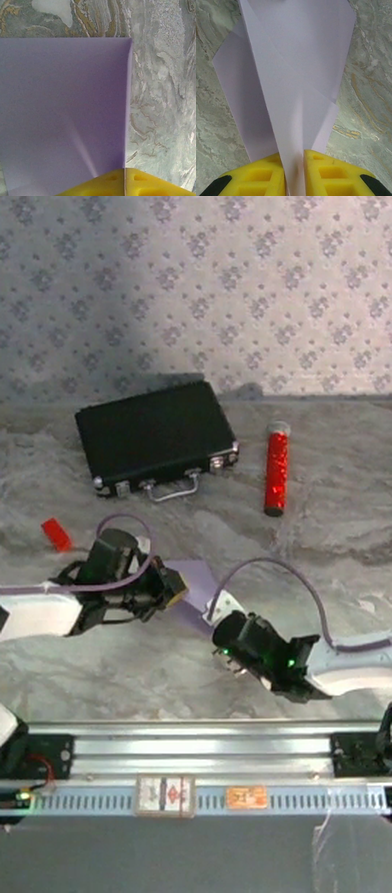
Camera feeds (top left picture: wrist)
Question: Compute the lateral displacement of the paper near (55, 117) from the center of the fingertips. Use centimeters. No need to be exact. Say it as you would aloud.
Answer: Four centimetres to the left.

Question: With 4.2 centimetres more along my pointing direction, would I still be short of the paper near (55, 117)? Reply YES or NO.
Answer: NO.

